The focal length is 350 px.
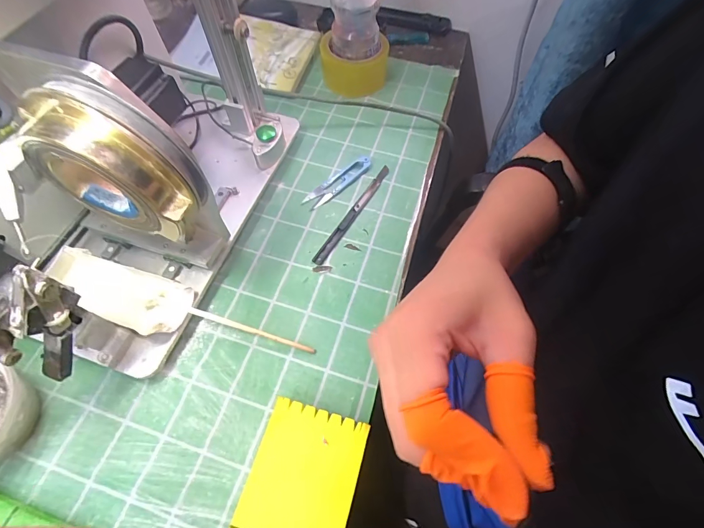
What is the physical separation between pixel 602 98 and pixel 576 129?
3.0 cm

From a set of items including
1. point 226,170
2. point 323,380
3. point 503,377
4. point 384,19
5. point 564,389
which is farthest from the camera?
point 384,19

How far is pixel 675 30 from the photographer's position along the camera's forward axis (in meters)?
0.250

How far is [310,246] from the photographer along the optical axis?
39.9 centimetres

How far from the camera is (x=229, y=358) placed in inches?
13.50

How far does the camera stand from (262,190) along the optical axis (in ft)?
1.397

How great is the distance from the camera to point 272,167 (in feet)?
1.403

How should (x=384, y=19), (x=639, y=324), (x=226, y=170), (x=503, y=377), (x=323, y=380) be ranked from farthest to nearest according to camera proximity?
1. (x=384, y=19)
2. (x=226, y=170)
3. (x=323, y=380)
4. (x=639, y=324)
5. (x=503, y=377)

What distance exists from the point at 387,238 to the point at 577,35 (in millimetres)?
377

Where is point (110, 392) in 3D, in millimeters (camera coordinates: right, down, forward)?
(-221, 118, 330)

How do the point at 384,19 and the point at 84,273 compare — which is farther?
the point at 384,19

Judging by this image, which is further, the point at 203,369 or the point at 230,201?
the point at 230,201

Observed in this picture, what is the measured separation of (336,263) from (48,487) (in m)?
0.308

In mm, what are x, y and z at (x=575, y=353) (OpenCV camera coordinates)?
(166, 67, 261)

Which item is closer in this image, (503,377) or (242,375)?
(503,377)

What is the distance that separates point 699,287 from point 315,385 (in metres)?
0.280

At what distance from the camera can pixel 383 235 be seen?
406 millimetres

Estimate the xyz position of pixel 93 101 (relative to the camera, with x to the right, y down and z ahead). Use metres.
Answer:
(-0.156, -0.098, 0.213)

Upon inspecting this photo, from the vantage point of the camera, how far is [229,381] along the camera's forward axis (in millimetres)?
330

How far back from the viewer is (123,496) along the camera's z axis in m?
0.291

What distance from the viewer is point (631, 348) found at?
0.220m

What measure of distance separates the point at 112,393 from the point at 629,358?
0.412m

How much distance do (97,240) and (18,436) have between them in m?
0.186
